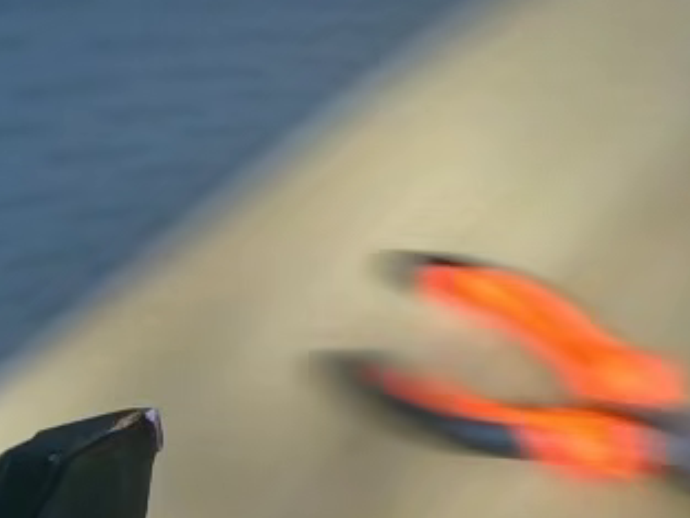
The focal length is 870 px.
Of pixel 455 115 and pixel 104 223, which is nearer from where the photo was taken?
pixel 104 223

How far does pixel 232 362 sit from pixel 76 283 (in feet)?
0.19

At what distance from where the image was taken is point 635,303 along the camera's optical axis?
0.909 feet

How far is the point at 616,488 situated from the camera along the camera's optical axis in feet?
0.79

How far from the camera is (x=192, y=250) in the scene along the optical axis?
289mm

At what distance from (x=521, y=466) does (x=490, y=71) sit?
0.532 feet

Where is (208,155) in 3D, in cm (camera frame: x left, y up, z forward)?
(4.6, 3.4, 30.3)

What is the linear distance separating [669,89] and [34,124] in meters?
0.23

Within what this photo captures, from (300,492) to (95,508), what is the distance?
0.536ft

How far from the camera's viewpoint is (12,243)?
250mm

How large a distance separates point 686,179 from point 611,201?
0.103 feet

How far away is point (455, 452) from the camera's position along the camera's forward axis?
0.25m

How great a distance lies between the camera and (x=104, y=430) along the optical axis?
3.50 inches

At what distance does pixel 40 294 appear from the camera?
0.27 meters

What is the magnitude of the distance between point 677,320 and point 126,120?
0.18 metres

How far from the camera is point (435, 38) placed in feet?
1.15

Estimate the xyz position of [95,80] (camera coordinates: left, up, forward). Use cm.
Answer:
(6.8, 4.8, 24.8)

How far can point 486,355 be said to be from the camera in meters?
0.26

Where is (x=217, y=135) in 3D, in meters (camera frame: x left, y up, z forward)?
(0.042, 0.041, 0.302)

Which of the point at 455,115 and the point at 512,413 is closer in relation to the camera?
the point at 512,413
